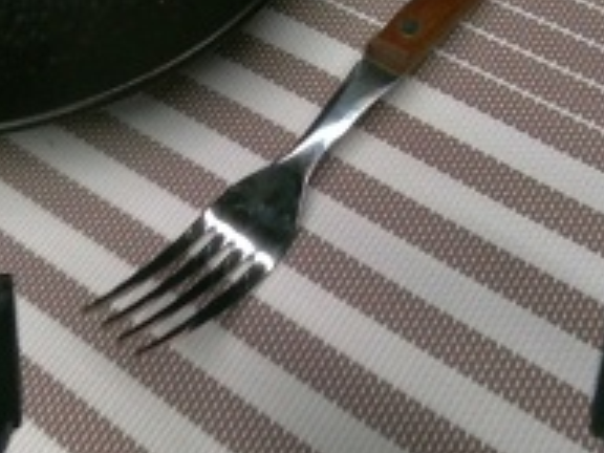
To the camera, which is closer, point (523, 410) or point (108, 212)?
point (523, 410)

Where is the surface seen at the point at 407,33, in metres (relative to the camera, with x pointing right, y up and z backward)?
(0.028, 0.053, -0.192)

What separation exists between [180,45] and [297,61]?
40 millimetres

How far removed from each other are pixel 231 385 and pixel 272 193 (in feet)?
0.17

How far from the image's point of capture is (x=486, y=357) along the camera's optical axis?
0.541 ft

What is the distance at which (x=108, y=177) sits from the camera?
0.19 m

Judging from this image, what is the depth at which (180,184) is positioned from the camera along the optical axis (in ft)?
0.61

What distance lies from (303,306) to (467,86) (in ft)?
0.27

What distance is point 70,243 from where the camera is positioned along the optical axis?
17.7 cm

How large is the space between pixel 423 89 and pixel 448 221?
0.138ft

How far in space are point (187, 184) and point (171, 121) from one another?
0.02m

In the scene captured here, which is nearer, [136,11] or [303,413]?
[303,413]

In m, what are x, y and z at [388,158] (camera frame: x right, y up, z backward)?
(0.023, 0.018, -0.189)

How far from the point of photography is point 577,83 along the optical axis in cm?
20.0

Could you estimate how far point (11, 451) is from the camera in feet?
0.50

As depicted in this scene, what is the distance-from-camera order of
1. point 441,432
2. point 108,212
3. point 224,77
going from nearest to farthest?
point 441,432, point 108,212, point 224,77

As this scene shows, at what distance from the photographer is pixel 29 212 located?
18.1cm

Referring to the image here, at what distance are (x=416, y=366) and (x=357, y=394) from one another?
0.02 meters

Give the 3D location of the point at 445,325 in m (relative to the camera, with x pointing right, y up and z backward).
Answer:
(0.034, -0.024, -0.168)

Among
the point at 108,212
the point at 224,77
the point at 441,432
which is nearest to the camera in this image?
the point at 441,432

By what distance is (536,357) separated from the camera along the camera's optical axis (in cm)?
16.5

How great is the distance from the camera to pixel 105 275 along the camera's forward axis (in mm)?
173

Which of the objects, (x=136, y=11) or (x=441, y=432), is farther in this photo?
(x=136, y=11)
